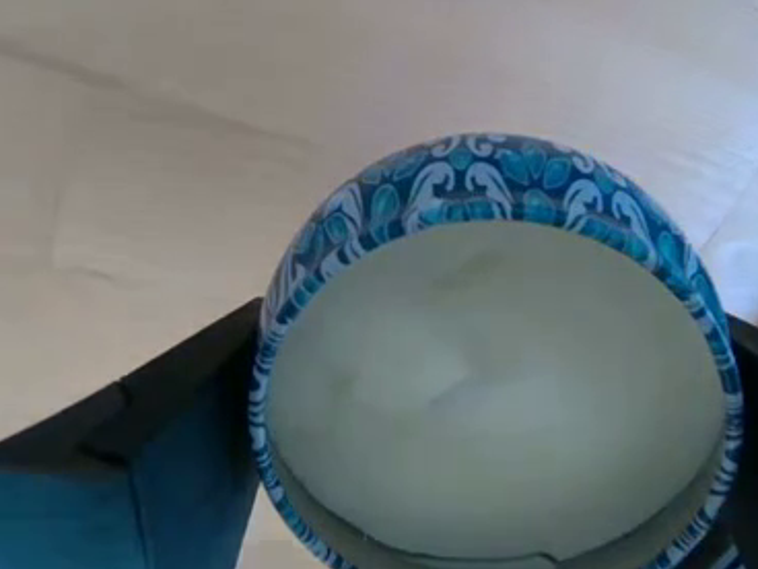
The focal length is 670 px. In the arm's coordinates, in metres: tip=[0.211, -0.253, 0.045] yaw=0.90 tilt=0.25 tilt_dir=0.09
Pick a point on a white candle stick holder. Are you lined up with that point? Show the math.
White candle stick holder: at (499, 405)
Going straight down, the gripper lands at: (485, 330)
Offset right in the picture ≈ -0.005 m (as if seen from straight overhead; perspective puts the point's pixel right of the landing spot)
Offset up in the picture ≈ 0.010 m (as if seen from straight overhead; perspective puts the point's pixel below the landing spot)
Picture right, in the arm's axes = (cos(yaw), sin(yaw)) = (cos(0.90), sin(0.90)) = (0.622, 0.783)
Picture up, in the arm's axes = (-sin(yaw), cos(yaw)) = (-0.783, 0.622)
Move = offset right × picture right + offset up × picture up = -0.005 × (0.622, 0.783) + 0.010 × (-0.783, 0.622) = (-0.011, 0.002) m
Target = tip + move = (0.211, -0.253) + (-0.011, 0.002) = (0.200, -0.251) m
Distance to move = √((-0.011)² + 0.002²) = 0.011 m
Lined up (within 0.02 m)? 0.011 < 0.02, so yes
